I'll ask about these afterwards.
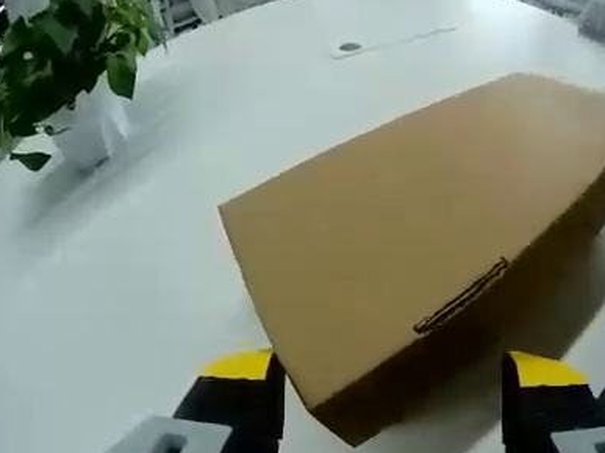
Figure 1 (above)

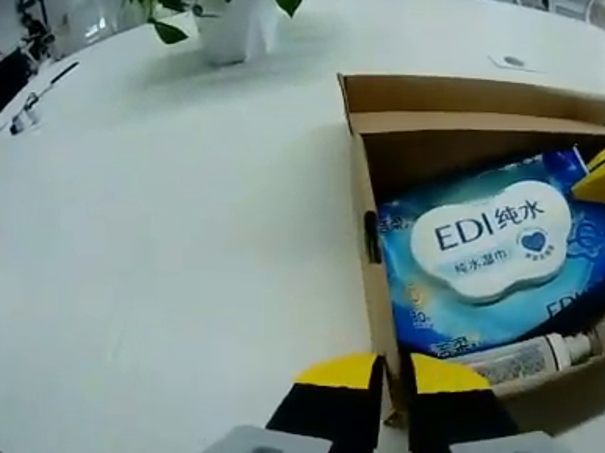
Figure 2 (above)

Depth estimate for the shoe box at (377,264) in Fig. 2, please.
5.3 inches
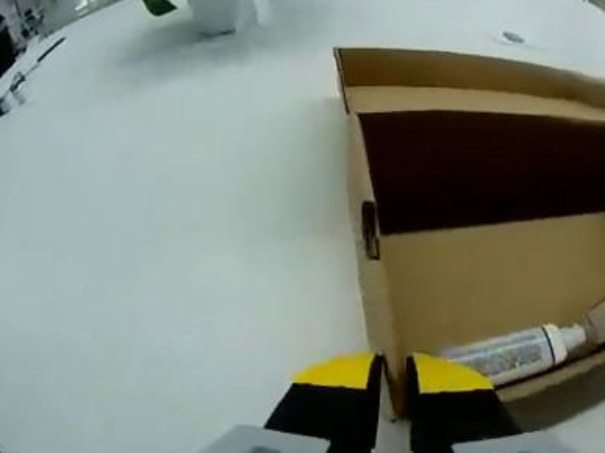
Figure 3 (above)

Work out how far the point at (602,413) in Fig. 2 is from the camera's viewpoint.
4.9 inches
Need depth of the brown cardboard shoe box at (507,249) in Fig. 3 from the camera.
8.1 inches
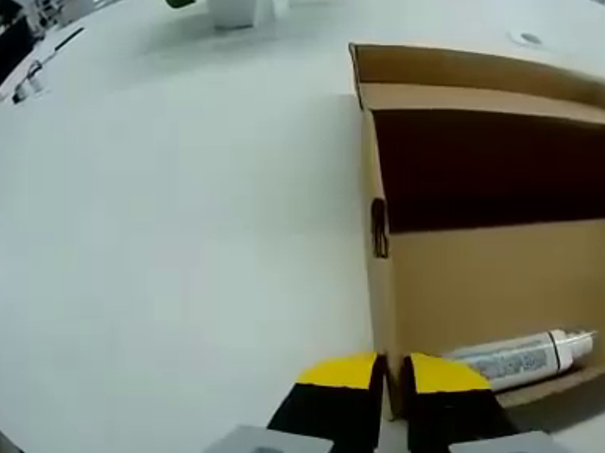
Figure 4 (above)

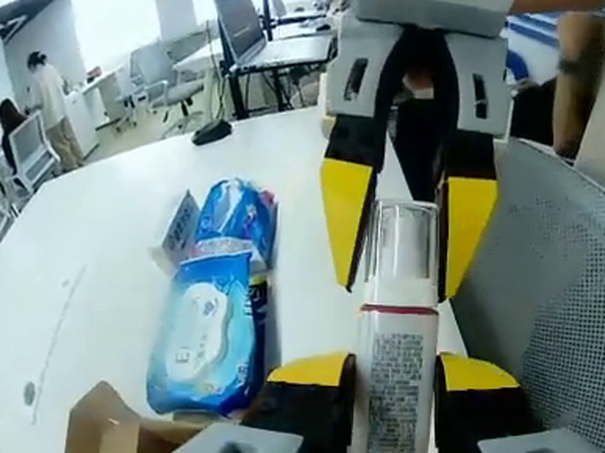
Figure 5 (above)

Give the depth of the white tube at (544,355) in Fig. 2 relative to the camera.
5.5 inches
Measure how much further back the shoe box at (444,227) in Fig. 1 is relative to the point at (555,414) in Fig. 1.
2.3 inches
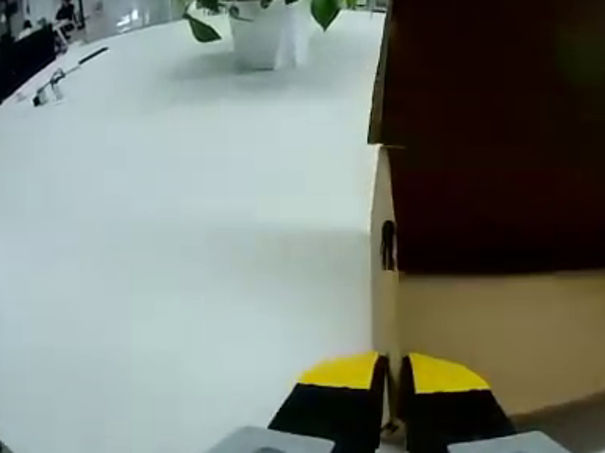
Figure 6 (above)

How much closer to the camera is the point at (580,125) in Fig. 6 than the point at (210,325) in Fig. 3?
2.8 inches
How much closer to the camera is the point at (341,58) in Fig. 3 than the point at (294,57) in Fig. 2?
8.0 inches
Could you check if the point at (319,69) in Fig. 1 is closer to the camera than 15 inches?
no
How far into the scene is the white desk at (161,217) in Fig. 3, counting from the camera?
10.6 inches
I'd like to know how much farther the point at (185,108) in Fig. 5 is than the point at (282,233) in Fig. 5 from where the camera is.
91.8 inches
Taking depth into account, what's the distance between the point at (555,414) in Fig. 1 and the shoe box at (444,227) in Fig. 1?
3.1 inches
